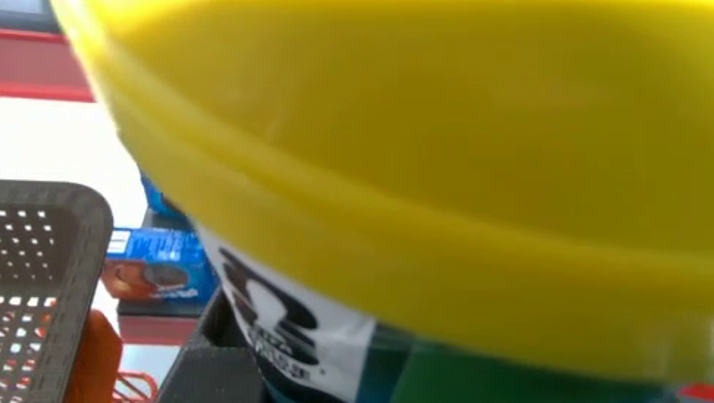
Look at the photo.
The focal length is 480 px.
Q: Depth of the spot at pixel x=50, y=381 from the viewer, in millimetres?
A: Around 229 mm.
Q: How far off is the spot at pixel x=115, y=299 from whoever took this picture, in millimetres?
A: The spot at pixel x=115, y=299 sits about 613 mm away.
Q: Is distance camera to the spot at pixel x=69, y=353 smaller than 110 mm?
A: No.
